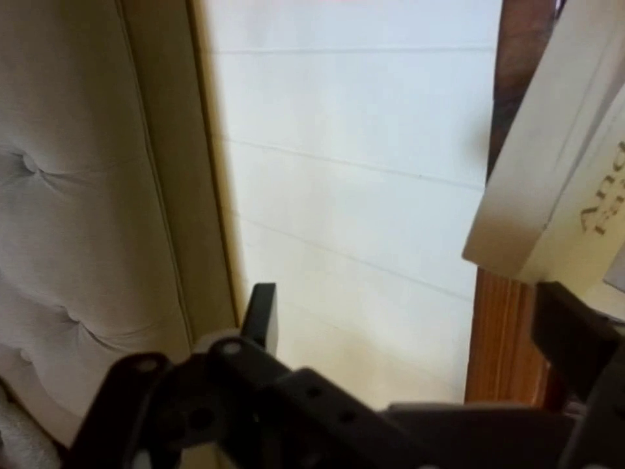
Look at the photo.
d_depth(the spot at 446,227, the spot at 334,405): 245 mm.
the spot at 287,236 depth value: 460 mm.
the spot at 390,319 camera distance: 405 mm.
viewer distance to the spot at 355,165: 371 mm.
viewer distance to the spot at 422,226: 347 mm.
